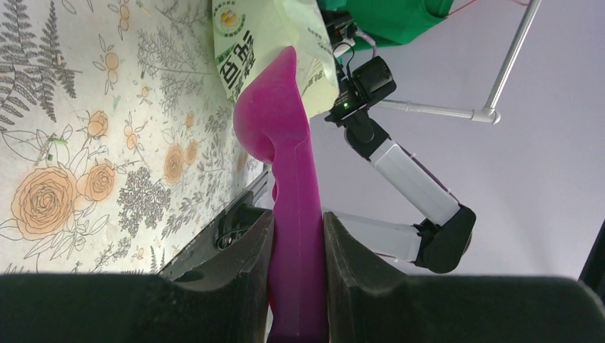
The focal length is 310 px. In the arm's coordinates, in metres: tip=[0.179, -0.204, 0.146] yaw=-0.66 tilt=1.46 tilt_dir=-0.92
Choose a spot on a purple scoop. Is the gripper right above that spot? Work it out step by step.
Purple scoop: at (270, 116)
Where the gripper would land: (27, 180)
Offset right in the image ≈ 0.054 m
Offset up in the image ≈ 0.001 m
Image right, in the arm's axes = (cos(yaw), sin(yaw)) = (cos(-0.66), sin(-0.66)) = (0.790, -0.613)
Image up, in the arm's axes = (-sin(yaw), cos(yaw)) = (0.613, 0.790)
Move = offset right * image right + offset up * image up = 0.054 * (0.790, -0.613) + 0.001 * (0.613, 0.790) = (0.043, -0.032) m
Goal = tip + move = (0.179, -0.204) + (0.043, -0.032) = (0.222, -0.236) m
Length of the move = sqrt(0.043^2 + (-0.032)^2) = 0.054 m
Lined up (within 0.02 m)? 0.054 >= 0.02, so no
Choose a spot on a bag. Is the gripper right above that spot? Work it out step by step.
Bag: at (261, 26)
Where the gripper would land: (27, 180)
Offset right in the image ≈ 0.200 m
Offset up in the image ≈ -0.060 m (measured parallel to the ground, though from here the point appears above the landing spot)
Image right, in the arm's axes = (cos(yaw), sin(yaw)) = (cos(-0.66), sin(-0.66)) = (0.790, -0.613)
Image up, in the arm's axes = (-sin(yaw), cos(yaw)) = (0.613, 0.790)
Move = offset right * image right + offset up * image up = 0.200 * (0.790, -0.613) + (-0.060) * (0.613, 0.790) = (0.121, -0.170) m
Goal = tip + move = (0.179, -0.204) + (0.121, -0.170) = (0.300, -0.374) m
Length of the move = sqrt(0.121^2 + (-0.170)^2) = 0.209 m
Lined up (within 0.02 m)? 0.209 >= 0.02, so no
